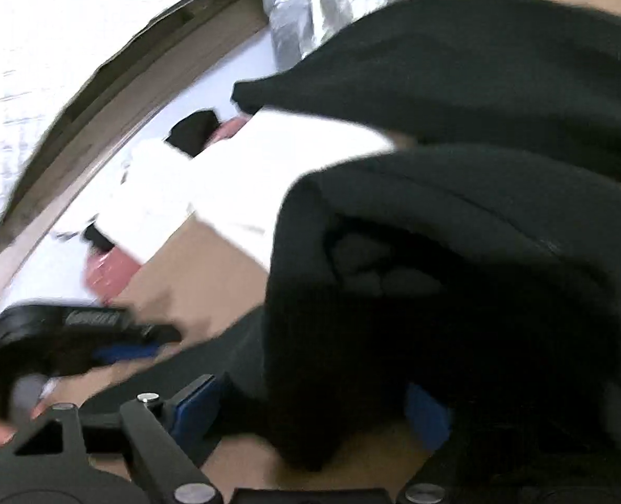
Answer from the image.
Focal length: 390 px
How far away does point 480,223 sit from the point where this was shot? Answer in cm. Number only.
8.8
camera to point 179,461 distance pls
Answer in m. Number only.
0.062
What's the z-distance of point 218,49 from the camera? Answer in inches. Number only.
36.9
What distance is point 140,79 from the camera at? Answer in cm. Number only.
87.0
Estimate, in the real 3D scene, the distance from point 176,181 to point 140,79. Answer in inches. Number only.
19.5
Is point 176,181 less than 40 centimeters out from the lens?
No.
